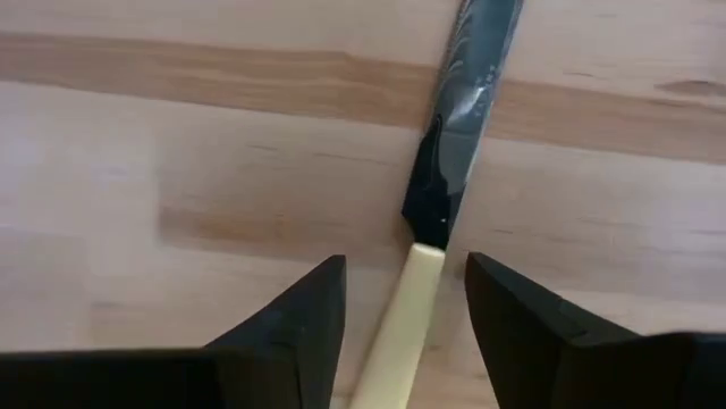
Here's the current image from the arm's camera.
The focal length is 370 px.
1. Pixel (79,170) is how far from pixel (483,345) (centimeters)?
I get 12.6 cm.
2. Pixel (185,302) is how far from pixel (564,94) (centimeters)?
I get 13.4 cm.
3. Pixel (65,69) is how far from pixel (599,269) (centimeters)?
I get 17.3 cm.
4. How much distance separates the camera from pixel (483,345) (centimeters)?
It's about 9.0 cm away.
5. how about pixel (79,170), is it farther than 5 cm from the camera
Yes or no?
yes
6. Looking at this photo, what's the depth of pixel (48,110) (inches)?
Looks like 4.2 in.
